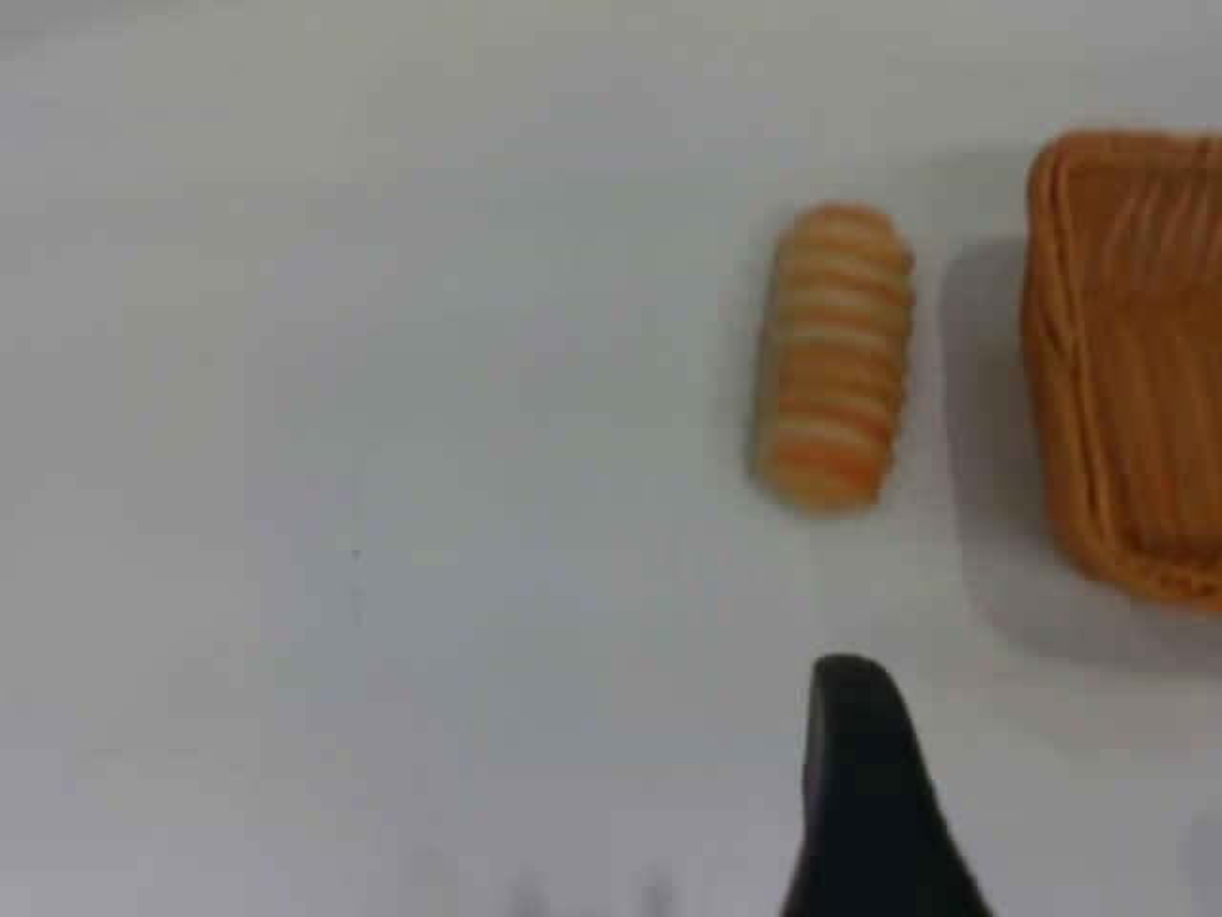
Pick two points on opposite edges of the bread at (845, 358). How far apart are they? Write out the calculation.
Physical size ≈ 6.2 cm
Edge pixels: (762, 351), (906, 364)
Apparent size = √((906 − 762)² + (364 − 351)²) = 145 px
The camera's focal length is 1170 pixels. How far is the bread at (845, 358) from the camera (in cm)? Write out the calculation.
Distance = focal length × physical size ÷ apparent size = 1170 × 6.2 ÷ 145 = 50.0 cm
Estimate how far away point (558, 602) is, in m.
0.490
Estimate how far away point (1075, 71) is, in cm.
60.1
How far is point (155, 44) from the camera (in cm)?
58.9
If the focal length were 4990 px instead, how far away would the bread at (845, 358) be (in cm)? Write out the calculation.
Distance = focal length × physical size ÷ apparent size = 4990 × 6.2 ÷ 145 = 213.4 cm
